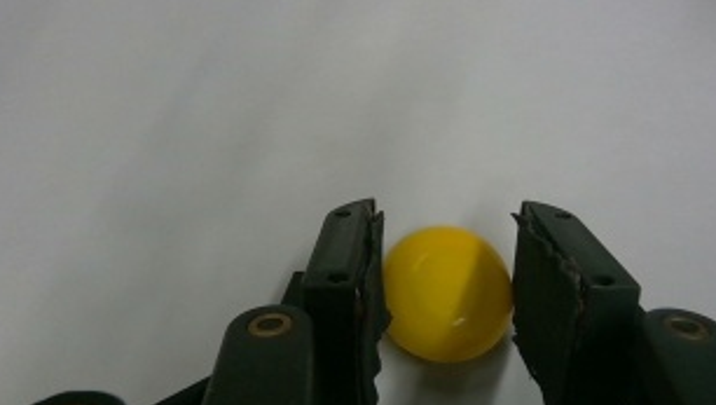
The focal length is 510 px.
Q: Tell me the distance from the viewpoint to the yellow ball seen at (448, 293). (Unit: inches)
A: about 3.5 in
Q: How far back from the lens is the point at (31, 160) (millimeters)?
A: about 134 mm
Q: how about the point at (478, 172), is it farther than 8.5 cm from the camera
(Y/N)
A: Y
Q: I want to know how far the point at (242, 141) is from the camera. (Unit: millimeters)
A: about 134 mm
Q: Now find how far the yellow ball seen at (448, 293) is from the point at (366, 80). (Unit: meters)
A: about 0.072 m
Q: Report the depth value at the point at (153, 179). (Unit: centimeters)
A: about 13.1 cm
